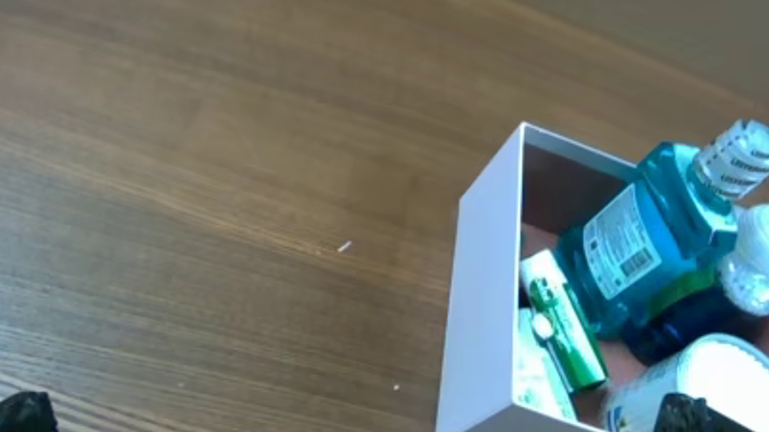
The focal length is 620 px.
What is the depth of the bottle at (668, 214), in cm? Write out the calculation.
Actual span ≈ 6.9 cm
Opposite edges: (634, 178), (712, 261)
Apparent span = √((712 − 634)² + (261 − 178)²) = 114 px
Depth = focal length × actual span / apparent span = 620 × 6.9 / 114 = 37.5 cm
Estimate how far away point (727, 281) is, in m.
0.368
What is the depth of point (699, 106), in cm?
65.7
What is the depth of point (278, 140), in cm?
45.3
